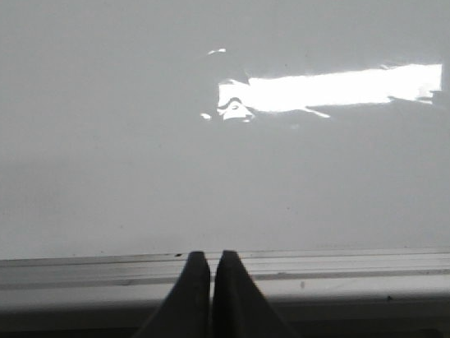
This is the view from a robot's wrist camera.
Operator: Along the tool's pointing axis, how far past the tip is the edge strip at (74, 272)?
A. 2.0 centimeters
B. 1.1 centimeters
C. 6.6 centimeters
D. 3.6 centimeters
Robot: D
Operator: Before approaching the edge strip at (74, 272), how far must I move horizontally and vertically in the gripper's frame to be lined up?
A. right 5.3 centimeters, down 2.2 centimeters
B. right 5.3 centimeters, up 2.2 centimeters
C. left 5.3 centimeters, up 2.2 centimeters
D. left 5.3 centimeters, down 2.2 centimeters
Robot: D
